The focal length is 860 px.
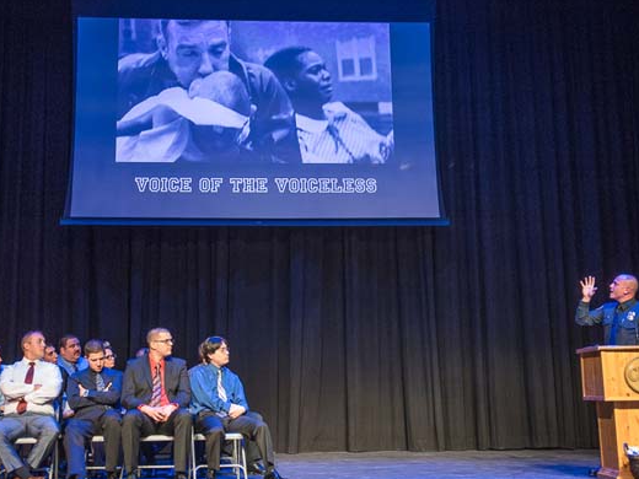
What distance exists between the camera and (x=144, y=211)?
7620 mm

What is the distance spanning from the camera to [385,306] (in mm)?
8471

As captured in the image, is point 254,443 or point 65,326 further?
point 65,326

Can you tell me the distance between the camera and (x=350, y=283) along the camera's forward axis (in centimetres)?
843

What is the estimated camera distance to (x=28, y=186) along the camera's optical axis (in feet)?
26.8

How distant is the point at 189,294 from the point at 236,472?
8.15ft

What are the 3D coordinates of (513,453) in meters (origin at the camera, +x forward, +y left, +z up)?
(7.98, -1.76, -1.96)

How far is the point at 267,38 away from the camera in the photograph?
8097 mm

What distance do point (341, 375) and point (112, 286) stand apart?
92.3 inches

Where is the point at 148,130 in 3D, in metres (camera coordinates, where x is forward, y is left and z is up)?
(7.77, 1.56, 0.99)

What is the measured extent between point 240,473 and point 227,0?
14.6 ft

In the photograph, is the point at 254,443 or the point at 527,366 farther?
the point at 527,366

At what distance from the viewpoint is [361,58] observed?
8158 millimetres

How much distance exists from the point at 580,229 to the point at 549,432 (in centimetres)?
204

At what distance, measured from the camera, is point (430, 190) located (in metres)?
7.96

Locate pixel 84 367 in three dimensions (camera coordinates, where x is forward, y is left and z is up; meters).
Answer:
(7.07, 1.95, -1.07)

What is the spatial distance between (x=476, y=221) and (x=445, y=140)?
0.88 meters

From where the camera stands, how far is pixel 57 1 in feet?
27.7

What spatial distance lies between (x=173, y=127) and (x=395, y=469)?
11.7ft

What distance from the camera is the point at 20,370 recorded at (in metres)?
5.94

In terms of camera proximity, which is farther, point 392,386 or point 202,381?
point 392,386
